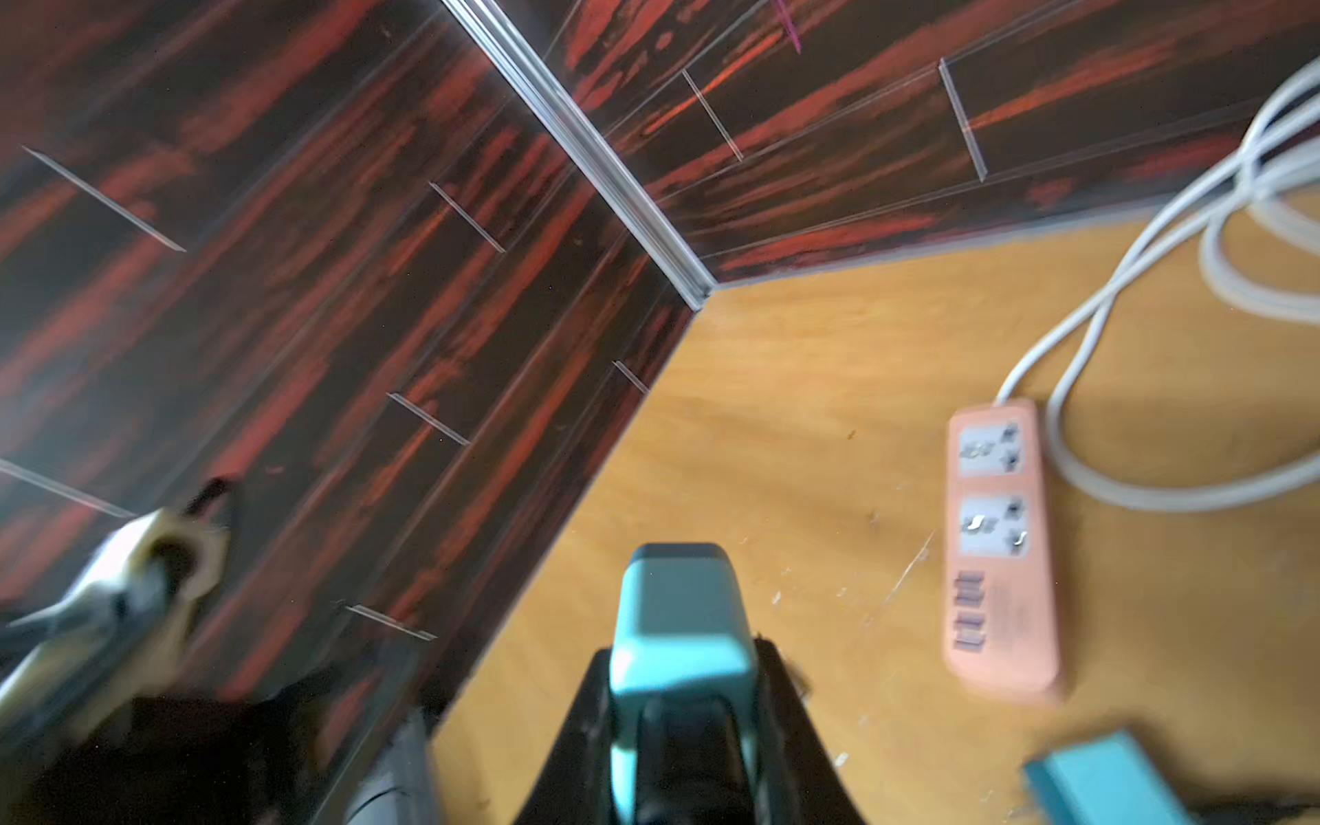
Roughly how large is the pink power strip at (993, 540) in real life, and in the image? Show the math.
True size ~ 16.1 cm
Edges: (983, 407), (1005, 697)
Apparent size = sqrt((1005 - 983)**2 + (697 - 407)**2) = 291 px
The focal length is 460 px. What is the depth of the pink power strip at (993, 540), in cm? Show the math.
Distance = focal length * true size / apparent size = 460 * 16.1 / 291 = 25.5 cm
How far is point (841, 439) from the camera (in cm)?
41.1
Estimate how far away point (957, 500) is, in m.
0.29
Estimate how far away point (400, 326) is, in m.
0.58
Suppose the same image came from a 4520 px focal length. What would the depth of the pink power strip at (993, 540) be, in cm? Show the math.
Distance = focal length * true size / apparent size = 4520 * 16.1 / 291 = 250.1 cm
